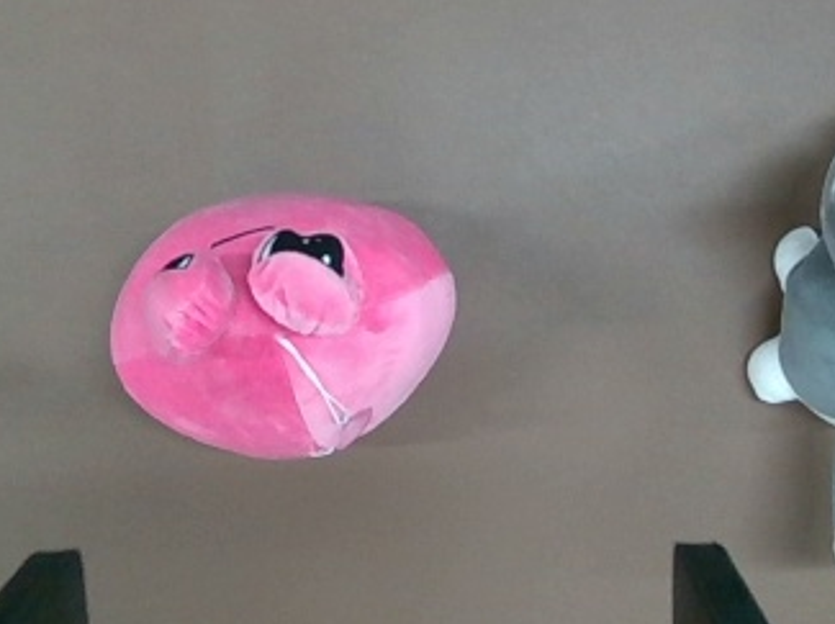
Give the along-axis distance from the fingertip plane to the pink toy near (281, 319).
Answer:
298 millimetres
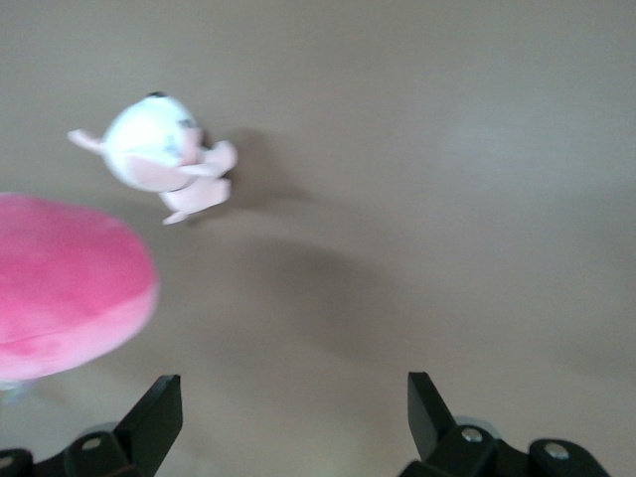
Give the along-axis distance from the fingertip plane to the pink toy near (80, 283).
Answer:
121 millimetres
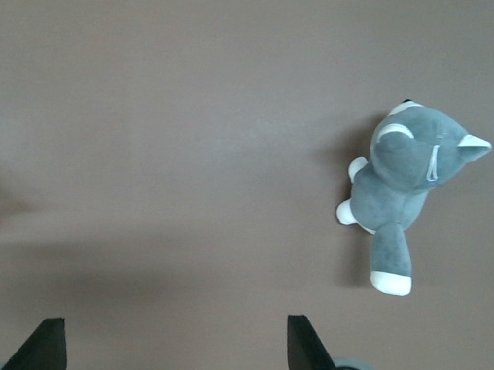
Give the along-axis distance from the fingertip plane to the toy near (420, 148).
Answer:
310 millimetres
